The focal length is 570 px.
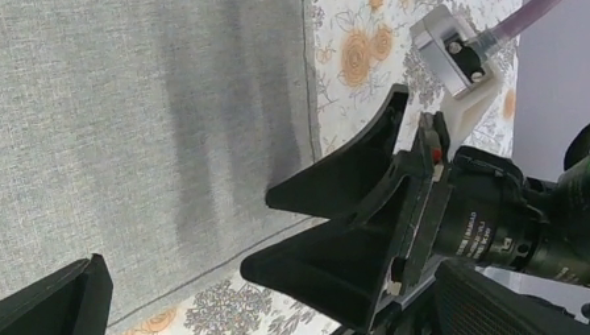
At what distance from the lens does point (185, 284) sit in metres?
0.36

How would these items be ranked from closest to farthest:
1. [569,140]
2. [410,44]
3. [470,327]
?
[470,327]
[410,44]
[569,140]

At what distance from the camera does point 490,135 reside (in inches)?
28.39

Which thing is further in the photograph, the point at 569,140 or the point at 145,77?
the point at 569,140

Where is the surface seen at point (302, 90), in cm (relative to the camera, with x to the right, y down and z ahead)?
(0.5, -5.6, 41.9)

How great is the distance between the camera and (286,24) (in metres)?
0.40

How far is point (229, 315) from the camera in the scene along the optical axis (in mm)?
396

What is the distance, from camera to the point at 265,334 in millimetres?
432

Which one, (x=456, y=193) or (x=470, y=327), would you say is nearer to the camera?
(x=470, y=327)

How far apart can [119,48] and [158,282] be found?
140 mm

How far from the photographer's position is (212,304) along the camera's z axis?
38.1 cm

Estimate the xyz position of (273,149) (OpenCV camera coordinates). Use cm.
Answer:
(-1.6, -1.2, 40.5)

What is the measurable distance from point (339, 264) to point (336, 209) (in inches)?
4.04

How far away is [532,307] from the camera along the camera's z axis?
105 millimetres

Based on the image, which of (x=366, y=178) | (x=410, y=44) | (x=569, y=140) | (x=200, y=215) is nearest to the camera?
(x=200, y=215)

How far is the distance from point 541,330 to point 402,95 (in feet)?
0.93

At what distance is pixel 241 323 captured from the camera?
40.8 cm

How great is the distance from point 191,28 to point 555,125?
2.133ft

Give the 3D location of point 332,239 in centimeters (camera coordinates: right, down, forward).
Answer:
(1.9, 3.8, 29.5)

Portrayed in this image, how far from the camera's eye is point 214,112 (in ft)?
1.16

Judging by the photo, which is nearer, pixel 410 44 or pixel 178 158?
pixel 178 158

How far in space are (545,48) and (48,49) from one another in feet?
2.31

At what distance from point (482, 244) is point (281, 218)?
16.0cm
